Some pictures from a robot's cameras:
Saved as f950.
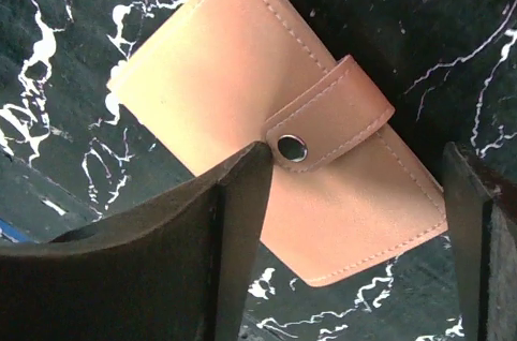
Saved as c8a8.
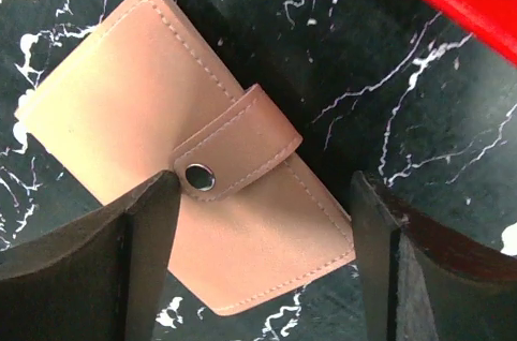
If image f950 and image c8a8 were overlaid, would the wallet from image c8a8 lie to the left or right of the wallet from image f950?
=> left
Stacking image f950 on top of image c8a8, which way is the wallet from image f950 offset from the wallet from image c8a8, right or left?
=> right
